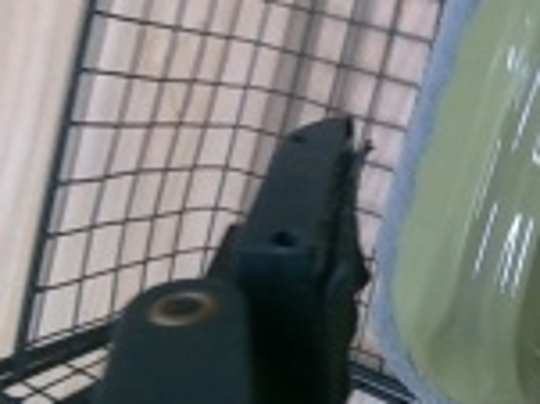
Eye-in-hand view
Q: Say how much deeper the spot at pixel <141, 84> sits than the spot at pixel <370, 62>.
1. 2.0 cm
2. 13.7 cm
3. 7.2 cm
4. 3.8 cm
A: 4.
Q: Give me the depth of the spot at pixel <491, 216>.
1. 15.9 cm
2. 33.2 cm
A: 1.
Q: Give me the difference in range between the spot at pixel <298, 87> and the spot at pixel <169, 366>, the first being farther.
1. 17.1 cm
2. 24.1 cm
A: 1.
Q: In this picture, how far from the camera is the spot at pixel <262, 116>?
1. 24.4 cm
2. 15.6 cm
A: 1.
